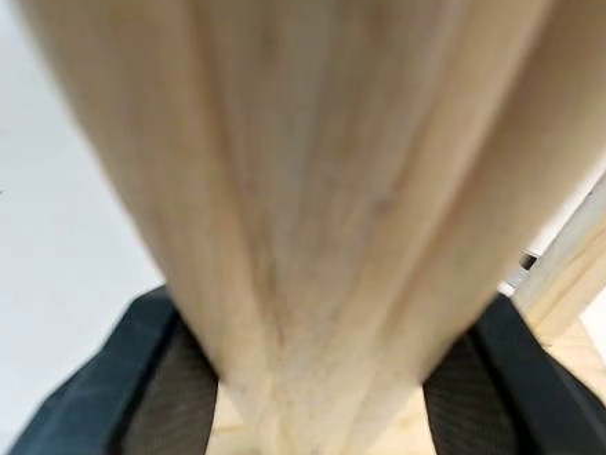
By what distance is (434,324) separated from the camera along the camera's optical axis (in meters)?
0.063

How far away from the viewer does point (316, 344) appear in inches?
2.62

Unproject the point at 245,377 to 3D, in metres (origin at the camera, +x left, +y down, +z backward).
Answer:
(0.011, 0.028, -0.076)

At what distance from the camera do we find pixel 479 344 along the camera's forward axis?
60mm

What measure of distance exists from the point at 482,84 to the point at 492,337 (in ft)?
0.117

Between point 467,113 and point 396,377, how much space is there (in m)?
0.046

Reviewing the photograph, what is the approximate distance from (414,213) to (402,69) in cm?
1.8

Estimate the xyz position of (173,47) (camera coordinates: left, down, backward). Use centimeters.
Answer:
(1.4, -1.9, -4.6)

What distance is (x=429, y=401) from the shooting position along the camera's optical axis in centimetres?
7.2

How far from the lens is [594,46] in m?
0.043

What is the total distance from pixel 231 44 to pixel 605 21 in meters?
0.036

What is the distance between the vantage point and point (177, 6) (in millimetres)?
44

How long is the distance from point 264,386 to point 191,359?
18 millimetres

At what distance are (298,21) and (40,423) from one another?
6.0cm

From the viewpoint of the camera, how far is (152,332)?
6.2 cm

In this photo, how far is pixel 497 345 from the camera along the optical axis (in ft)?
0.196

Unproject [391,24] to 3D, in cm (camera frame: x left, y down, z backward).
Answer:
(-0.9, -2.0, -4.3)

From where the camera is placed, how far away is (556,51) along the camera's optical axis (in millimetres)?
43
